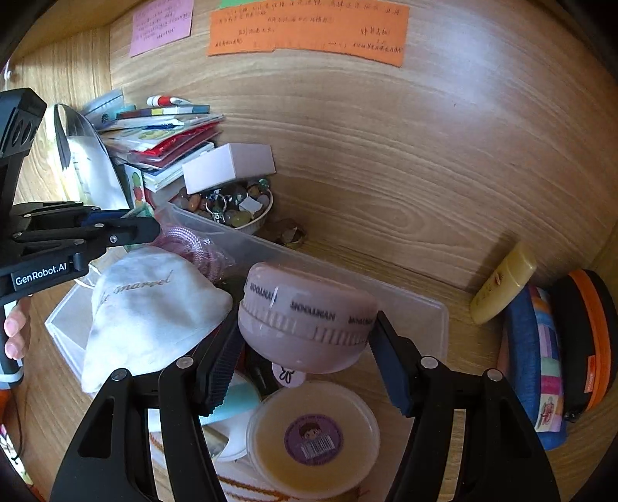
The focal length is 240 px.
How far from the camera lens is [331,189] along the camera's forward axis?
0.252 m

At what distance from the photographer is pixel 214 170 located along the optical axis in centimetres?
20.2

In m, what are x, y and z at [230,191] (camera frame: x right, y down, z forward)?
(-0.078, -0.068, 0.233)

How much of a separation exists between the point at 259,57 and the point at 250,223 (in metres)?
0.178

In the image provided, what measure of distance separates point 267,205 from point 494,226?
24.7 centimetres

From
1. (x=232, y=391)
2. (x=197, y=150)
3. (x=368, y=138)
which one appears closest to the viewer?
(x=232, y=391)

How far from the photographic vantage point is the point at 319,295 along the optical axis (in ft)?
0.279

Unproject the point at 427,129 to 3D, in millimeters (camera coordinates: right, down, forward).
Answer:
(109, -115, 172)

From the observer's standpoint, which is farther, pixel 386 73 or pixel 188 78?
pixel 188 78

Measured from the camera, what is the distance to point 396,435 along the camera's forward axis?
14.3cm

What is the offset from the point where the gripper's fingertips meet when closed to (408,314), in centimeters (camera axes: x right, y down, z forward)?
(7.5, 0.6, 3.3)

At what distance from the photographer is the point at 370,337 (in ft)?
0.346

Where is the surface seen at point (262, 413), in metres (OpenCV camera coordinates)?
(-0.022, 0.079, 0.100)

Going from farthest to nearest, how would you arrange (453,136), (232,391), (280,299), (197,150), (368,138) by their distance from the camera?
(197,150), (368,138), (453,136), (232,391), (280,299)

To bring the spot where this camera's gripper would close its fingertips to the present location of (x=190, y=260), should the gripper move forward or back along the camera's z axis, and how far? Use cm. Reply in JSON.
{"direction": "forward", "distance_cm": 5.0}

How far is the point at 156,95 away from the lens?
9.46 inches

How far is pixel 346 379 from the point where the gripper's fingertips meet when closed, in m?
0.089

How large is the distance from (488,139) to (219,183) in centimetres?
25.4

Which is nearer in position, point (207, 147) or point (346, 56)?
point (346, 56)

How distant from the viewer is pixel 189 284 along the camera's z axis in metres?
0.125

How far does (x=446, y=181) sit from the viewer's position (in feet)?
0.640

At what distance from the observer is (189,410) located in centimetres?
5.1

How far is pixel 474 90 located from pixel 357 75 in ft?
0.350

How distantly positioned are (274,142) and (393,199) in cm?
14.2

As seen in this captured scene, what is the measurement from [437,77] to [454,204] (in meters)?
0.127

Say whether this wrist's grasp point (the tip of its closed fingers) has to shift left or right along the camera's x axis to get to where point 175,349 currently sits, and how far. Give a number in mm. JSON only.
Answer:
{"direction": "left", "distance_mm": 70}
